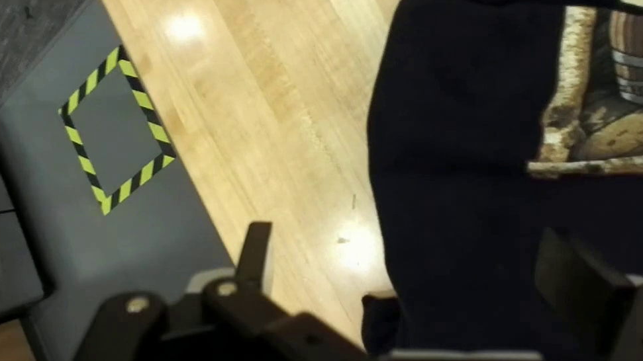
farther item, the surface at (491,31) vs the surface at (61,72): The surface at (61,72).
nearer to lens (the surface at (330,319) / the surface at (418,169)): The surface at (418,169).
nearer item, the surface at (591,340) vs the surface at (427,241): The surface at (591,340).
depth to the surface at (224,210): 388 mm.
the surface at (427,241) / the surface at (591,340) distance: 155 mm.
